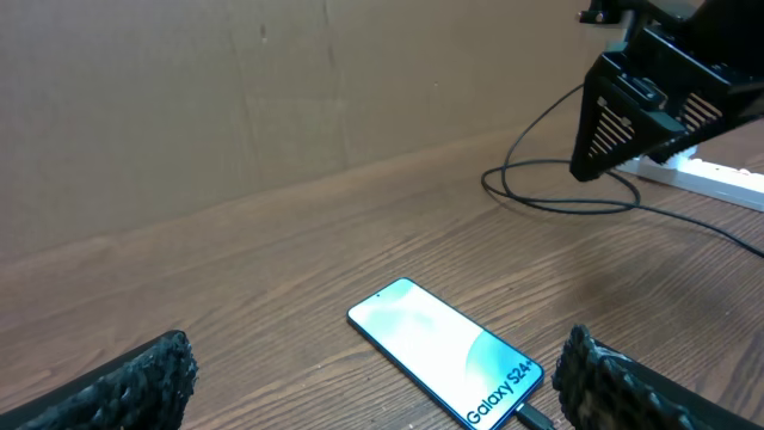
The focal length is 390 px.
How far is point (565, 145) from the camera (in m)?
0.69
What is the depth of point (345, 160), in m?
0.68
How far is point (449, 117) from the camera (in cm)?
75.0
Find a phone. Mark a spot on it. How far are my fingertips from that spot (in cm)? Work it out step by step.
Where the fingertips would meet: at (378, 353), depth ≈ 9.5 cm
Phone: at (479, 376), depth ≈ 27.9 cm
Ahead = object depth - fingertip depth = 27.9 - 9.5 = 18.4 cm
Right of the fingertips ≈ 7.1 cm
Down from the fingertips ≈ 8.2 cm
Distance = √(ahead² + right² + down²) = √(18.4² + 7.1² + 8.2²) = 21.4 cm
